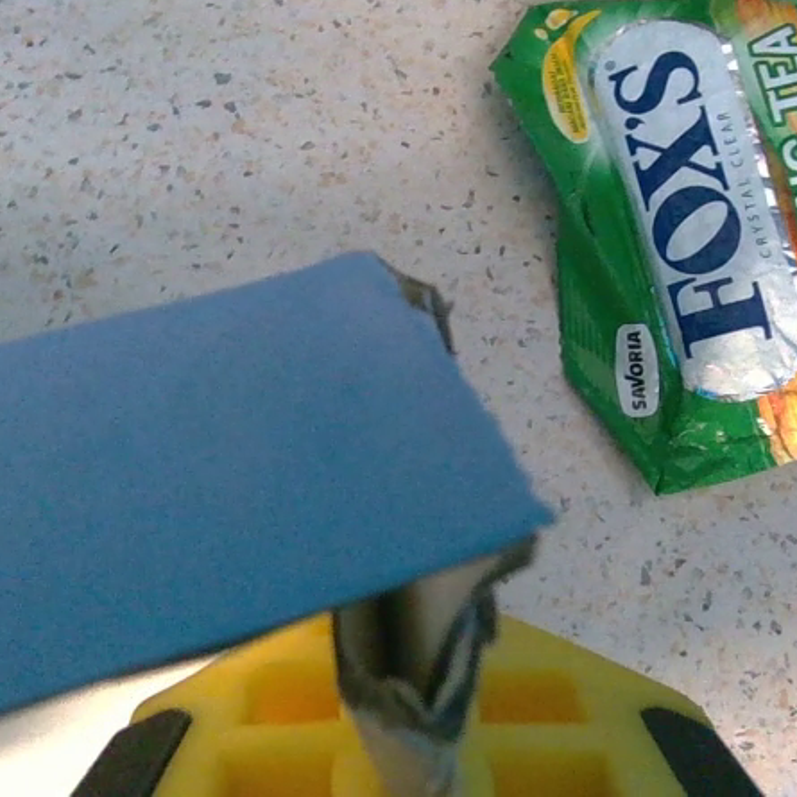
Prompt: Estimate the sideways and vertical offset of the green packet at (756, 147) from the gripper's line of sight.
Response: Right: 8.2 centimeters and up: 4.7 centimeters

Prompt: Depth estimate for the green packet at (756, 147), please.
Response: Around 16.6 centimeters

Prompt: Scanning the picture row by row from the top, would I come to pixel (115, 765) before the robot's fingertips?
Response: No

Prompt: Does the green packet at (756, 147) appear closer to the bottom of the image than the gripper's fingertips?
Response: No

